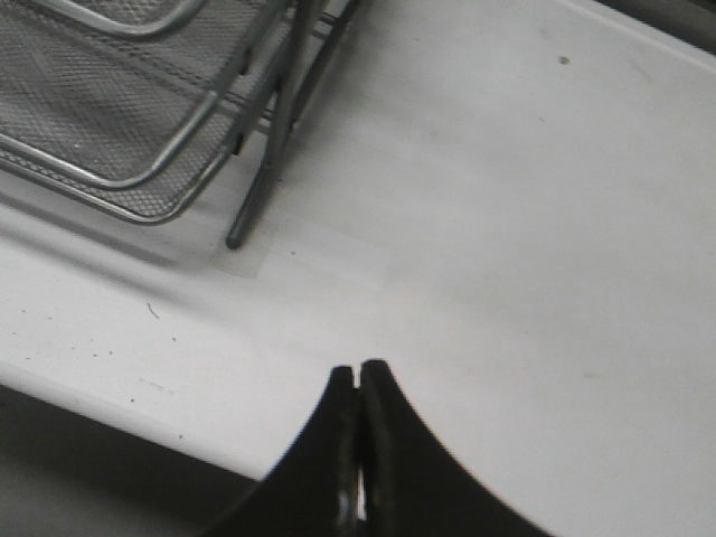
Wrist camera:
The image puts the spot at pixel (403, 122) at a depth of 0.404 meters.
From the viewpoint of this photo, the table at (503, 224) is 0.386 meters away.
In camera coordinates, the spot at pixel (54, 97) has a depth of 0.344 meters.
